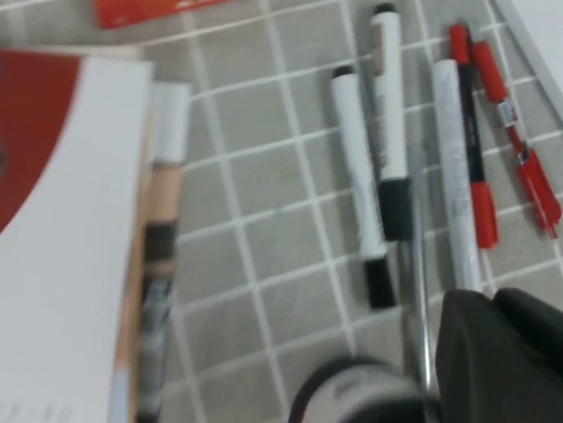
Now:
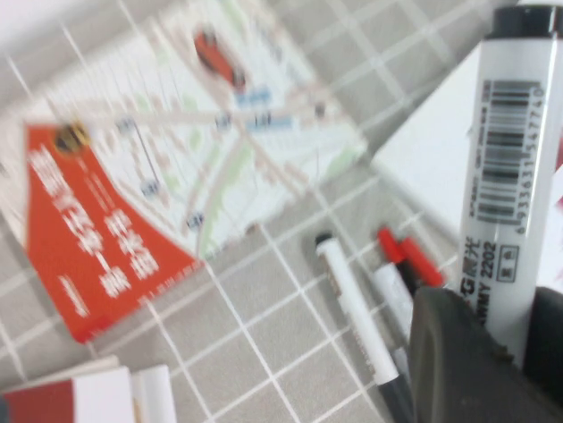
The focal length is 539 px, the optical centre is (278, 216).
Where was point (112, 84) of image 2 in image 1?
out of view
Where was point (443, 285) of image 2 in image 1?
[500, 103]
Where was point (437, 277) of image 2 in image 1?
[502, 92]
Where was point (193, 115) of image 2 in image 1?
out of view
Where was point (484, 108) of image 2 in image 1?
out of view
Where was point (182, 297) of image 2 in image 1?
[226, 19]
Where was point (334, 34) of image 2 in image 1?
out of view
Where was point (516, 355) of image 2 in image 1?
on the gripper
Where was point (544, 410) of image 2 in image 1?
on the gripper
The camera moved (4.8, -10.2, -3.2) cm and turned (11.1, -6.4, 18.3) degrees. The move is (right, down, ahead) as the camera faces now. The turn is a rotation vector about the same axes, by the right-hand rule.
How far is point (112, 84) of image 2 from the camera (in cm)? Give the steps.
In image 1: out of view, so can't triangulate
Depth by eye ≈ 40.6 cm
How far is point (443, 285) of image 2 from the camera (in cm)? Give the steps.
In image 1: (500, 103)
Lens distortion: small
Without the rotation = (500, 103) rotated by (-11.1, 6.4, -18.3) degrees = (532, 130)
Shift in y = 130 - 285 = -155 px
Pixels from centre = 130 - 216 = -86 px
Depth = (focal length * move down - pixels from centre * move ahead) / shift = (539 * (-10.2) - (-86) * (-3.2)) / (-155) = (-5497.8 - 275.2) / (-155) = -5773 / (-155) = 37.2 cm
